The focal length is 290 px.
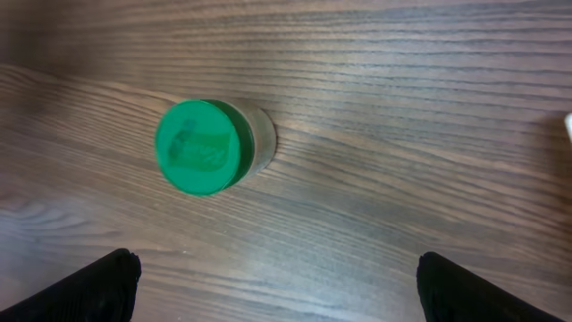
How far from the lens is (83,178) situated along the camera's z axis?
334 millimetres

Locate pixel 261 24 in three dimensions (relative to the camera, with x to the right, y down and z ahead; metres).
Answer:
(-0.019, -0.118, 0.253)

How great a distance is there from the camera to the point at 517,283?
0.23 meters

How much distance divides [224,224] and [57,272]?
258mm

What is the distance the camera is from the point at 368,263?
260mm

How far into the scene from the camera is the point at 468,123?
0.730 feet

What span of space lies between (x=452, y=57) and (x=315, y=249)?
196 millimetres

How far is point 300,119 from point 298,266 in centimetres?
14.0

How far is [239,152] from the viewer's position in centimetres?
18.6

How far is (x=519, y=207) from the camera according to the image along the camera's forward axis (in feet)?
0.73

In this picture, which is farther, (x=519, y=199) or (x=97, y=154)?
(x=97, y=154)

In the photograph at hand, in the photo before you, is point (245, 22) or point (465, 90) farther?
point (245, 22)

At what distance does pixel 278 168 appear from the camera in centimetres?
26.9

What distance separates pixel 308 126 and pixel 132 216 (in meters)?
0.22

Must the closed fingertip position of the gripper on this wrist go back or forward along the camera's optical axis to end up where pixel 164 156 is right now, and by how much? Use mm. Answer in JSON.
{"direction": "forward", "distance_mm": 107}

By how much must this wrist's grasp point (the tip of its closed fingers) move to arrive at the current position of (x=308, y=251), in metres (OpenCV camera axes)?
(0.024, 0.052, 0.178)

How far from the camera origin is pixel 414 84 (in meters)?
0.23

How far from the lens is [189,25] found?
0.27 meters

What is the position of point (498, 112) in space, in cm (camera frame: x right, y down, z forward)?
(16.2, -3.6, 21.6)

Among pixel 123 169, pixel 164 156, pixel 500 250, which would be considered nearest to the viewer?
pixel 164 156

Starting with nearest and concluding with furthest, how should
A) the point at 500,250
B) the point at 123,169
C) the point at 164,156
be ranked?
the point at 164,156 < the point at 500,250 < the point at 123,169

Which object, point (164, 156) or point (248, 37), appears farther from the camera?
point (248, 37)

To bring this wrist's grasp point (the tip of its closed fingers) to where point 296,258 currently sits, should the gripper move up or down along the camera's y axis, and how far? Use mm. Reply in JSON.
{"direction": "down", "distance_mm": 59}

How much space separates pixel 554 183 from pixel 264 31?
0.26 meters

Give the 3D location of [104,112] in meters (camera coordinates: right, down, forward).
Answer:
(-0.194, -0.052, 0.312)

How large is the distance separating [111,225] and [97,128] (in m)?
0.11

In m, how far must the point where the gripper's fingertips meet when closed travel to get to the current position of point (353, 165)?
0.17
